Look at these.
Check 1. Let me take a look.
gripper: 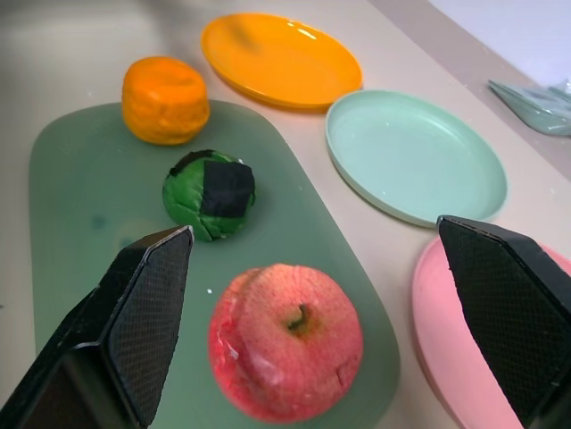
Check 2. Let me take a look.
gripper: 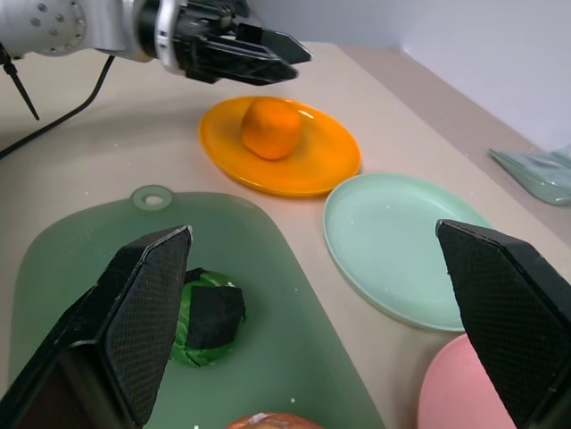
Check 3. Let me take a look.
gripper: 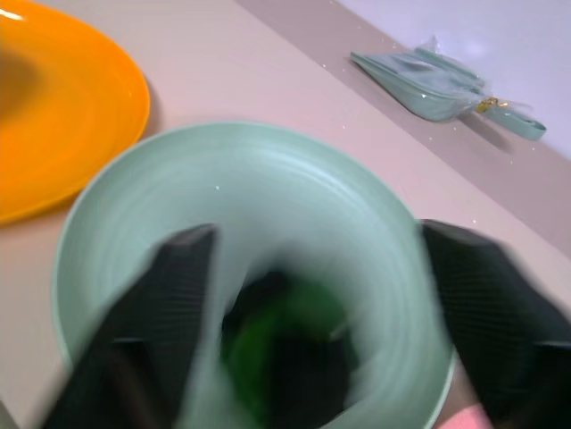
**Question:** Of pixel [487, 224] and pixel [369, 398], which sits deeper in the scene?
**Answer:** Pixel [487, 224]

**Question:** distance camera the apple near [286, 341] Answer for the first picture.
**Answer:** 16.0cm

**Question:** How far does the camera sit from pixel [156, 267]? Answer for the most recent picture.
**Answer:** 7.4cm

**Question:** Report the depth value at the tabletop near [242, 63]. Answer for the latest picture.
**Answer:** 32.6cm

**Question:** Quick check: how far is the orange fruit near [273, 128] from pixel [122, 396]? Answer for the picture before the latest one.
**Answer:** 35.2cm

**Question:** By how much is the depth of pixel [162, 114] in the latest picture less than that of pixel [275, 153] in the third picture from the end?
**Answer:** 8.9cm

